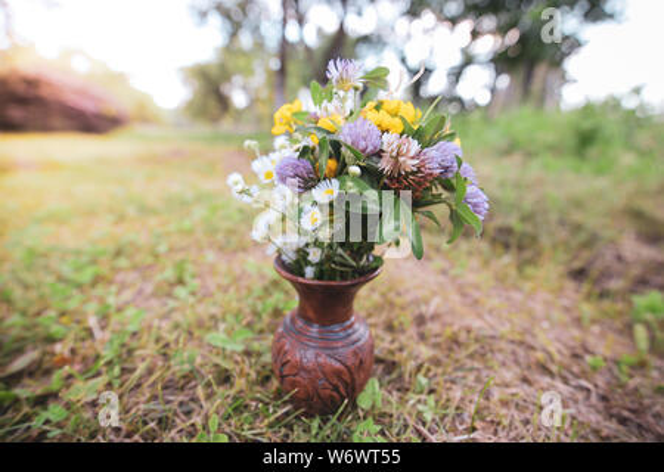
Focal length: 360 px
the vase neck depth (from camera)	9.5 in.
depth to the clay vase at (322, 344)	9.7 in.
the purple clover flower at (362, 136) camera range	7.6 in.
direct distance the yellow flower at (391, 114)–the bouquet of wildflowers at (357, 177)	1.9 in.
the bouquet of wildflowers observed depth	7.8 in.
the spot at pixel (545, 366) vs the yellow flower at (391, 114) nearer	The yellow flower at (391, 114).
the spot at pixel (19, 404) z distance from camera	11.3 in.
